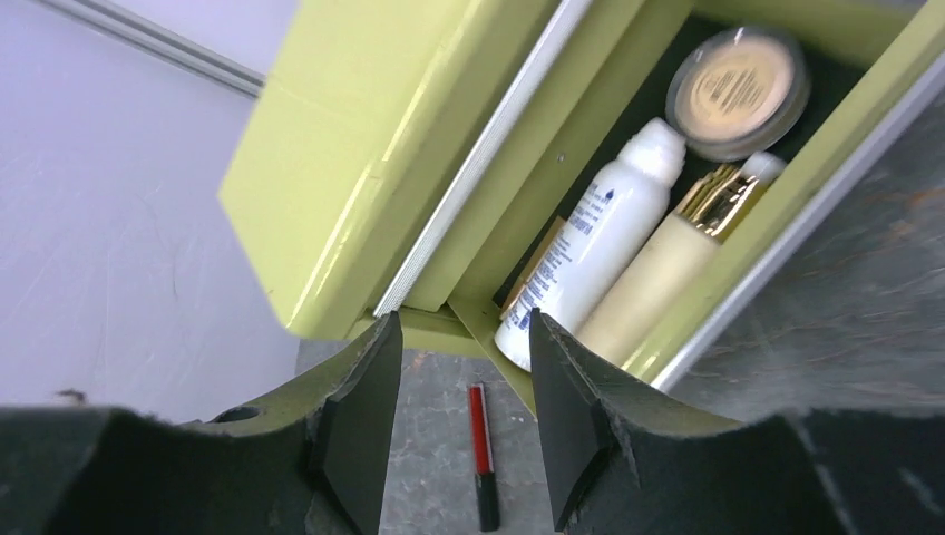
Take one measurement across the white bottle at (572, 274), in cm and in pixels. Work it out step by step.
Actual size: about 15.4 cm
Endpoints: (512, 360), (675, 131)
Size in the image = sqrt((675 - 512)^2 + (360 - 131)^2) = 281 px
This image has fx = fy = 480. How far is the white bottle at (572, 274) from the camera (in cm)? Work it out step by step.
Distance from the camera = focal length * actual size / size in the image = 480 * 15.4 / 281 = 26.3 cm
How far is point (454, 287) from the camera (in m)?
0.297
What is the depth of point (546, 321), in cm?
13.3
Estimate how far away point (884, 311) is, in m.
0.210
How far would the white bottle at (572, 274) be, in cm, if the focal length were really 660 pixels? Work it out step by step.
Distance from the camera = focal length * actual size / size in the image = 660 * 15.4 / 281 = 36.2 cm
